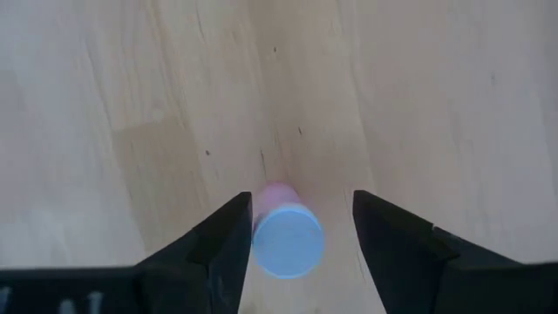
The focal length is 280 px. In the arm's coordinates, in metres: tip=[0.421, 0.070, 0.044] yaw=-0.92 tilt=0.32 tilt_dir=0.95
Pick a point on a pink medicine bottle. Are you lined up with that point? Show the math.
Pink medicine bottle: pixel (287, 235)
Where the gripper would land: (305, 200)
Offset right in the image: about -0.006 m
Offset up in the image: about -0.011 m
Image right, in the arm's axes = (cos(yaw), sin(yaw)) = (cos(-0.92), sin(-0.92)) = (0.606, -0.796)
Image up, in the arm's axes = (-sin(yaw), cos(yaw)) = (0.796, 0.606)
Move = offset right * image right + offset up * image up = -0.006 * (0.606, -0.796) + (-0.011) * (0.796, 0.606) = (-0.012, -0.002) m
New position = tip + move = (0.421, 0.070) + (-0.012, -0.002) = (0.409, 0.068) m
Length of the move = sqrt((-0.012)^2 + (-0.002)^2) = 0.012 m
Lined up (within 0.02 m)? 0.012 < 0.02, so yes
